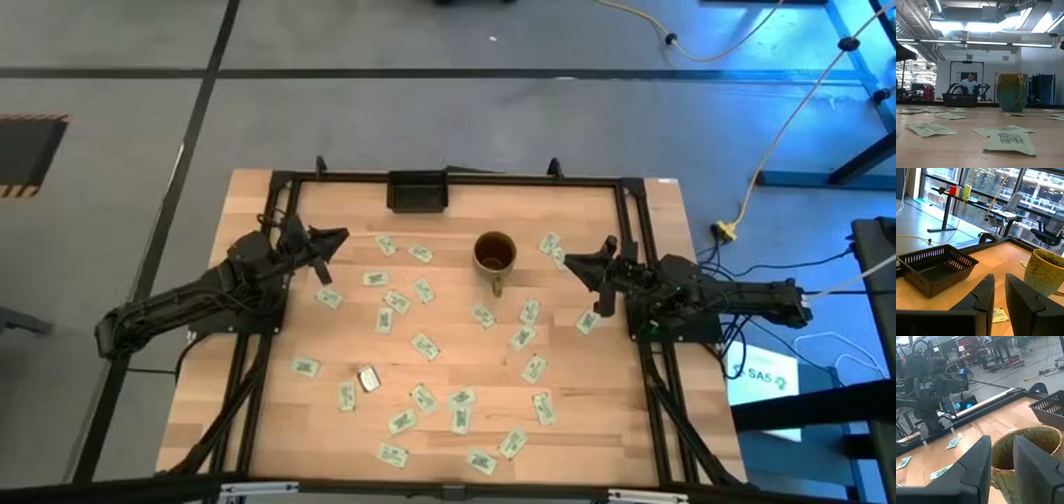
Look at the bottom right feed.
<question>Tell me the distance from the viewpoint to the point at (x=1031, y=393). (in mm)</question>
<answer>772</answer>
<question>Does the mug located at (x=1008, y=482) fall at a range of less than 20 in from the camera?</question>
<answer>Yes.</answer>
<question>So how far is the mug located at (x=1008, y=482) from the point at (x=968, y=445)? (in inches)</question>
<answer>14.5</answer>
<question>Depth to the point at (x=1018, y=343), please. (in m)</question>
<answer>4.692</answer>
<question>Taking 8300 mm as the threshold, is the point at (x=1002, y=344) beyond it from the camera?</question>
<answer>No.</answer>
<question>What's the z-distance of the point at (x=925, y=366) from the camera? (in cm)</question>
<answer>61.9</answer>
